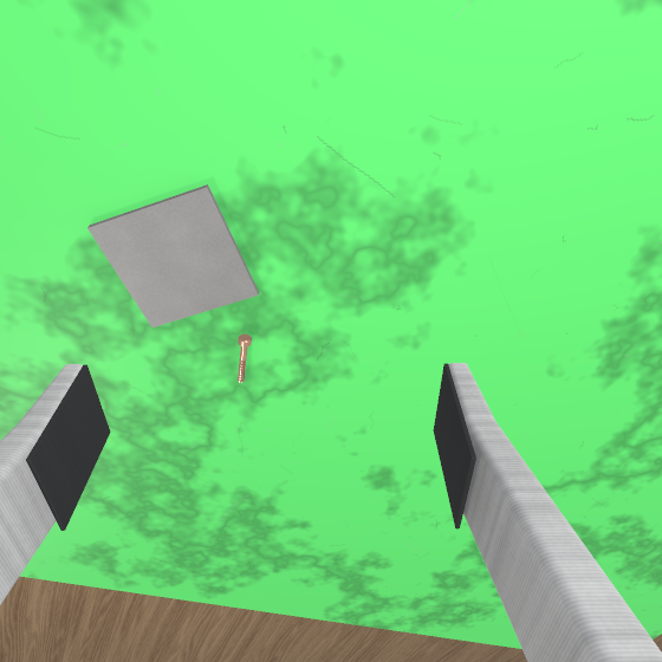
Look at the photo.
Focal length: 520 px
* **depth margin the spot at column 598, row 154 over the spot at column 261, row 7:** 3.2 cm.
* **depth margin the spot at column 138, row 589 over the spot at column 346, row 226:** 14.1 cm.
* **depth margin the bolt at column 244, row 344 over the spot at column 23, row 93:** 5.6 cm.
